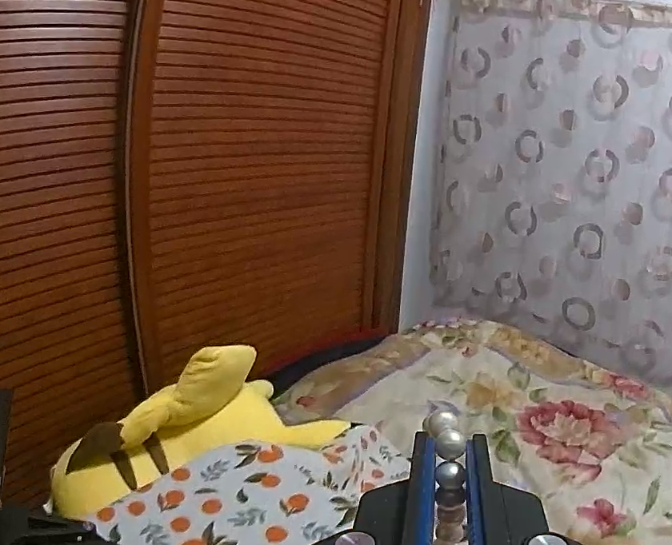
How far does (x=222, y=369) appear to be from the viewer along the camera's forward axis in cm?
68.8

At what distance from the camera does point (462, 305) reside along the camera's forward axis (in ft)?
7.631

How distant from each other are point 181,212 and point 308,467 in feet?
1.810

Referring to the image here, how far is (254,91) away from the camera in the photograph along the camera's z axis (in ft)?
3.231

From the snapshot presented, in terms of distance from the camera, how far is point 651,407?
105.4 cm

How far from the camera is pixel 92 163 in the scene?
806 millimetres

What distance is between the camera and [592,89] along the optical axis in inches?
68.13

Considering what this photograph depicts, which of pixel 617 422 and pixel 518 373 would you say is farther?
pixel 518 373

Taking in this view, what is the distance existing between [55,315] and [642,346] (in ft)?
6.673

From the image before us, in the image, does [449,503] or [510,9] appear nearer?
[449,503]

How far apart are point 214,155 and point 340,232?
0.451 metres

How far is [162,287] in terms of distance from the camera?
929mm

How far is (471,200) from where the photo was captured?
86.54 inches

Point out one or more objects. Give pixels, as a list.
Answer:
- pearls (442, 533)

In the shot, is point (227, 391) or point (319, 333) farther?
point (319, 333)

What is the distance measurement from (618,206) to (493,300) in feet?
2.406

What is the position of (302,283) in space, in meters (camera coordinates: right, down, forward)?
(-0.085, 0.026, 1.234)

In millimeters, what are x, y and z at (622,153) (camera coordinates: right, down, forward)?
(1113, -511, 1695)
